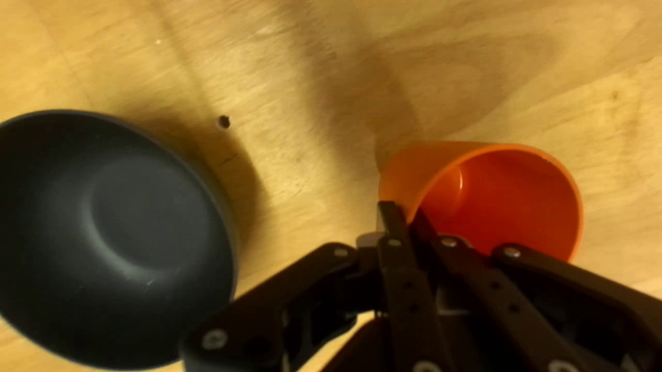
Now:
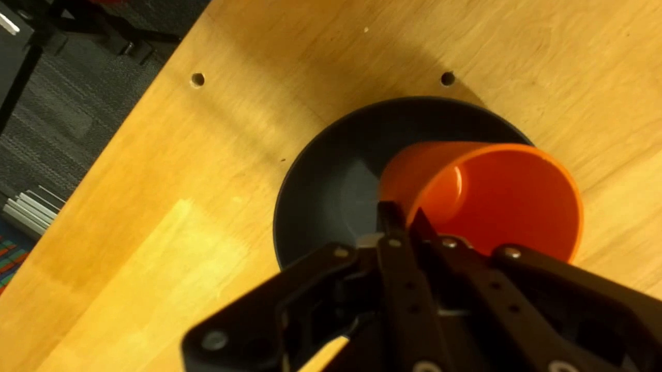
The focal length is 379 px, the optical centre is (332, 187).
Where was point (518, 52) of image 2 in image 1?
[292, 126]
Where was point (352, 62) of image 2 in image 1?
[137, 65]
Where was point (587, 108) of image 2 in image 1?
[339, 203]
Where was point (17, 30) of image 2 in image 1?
out of view
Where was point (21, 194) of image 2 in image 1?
out of view
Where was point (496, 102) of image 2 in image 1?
[262, 162]
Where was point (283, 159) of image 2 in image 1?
hidden
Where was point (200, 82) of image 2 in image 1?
out of view
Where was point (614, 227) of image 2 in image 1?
hidden
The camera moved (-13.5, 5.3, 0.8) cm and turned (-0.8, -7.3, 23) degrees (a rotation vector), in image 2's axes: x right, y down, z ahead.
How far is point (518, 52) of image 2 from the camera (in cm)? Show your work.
In image 1: (292, 126)
Lens distortion: small
With the camera's turn undone = (292, 126) rotated by (0.8, 7.3, -23) degrees = (318, 132)
Disparity in x = 318 − 518 = -200 px
Pixels from centre = 318 − 332 = -14 px
Depth = (focal length × move right − pixels from centre × move ahead) / disparity = (379 × (-13.5) − (-14) × 0.8) / (-200) = (-5116.5 − (-11.2)) / (-200) = -5105.3 / (-200) = 25.5 cm
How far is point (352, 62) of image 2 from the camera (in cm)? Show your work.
In image 1: (137, 65)
Lens distortion: small
With the camera's turn undone = (137, 65) rotated by (0.8, 7.3, -23) degrees = (163, 139)
Disparity in x = 163 − 352 = -189 px
Pixels from centre = 163 − 332 = -169 px
Depth = (focal length × move right − pixels from centre × move ahead) / disparity = (379 × (-13.5) − (-169) × 0.8) / (-189) = (-5116.5 − (-135.2)) / (-189) = -4981.3 / (-189) = 26.4 cm
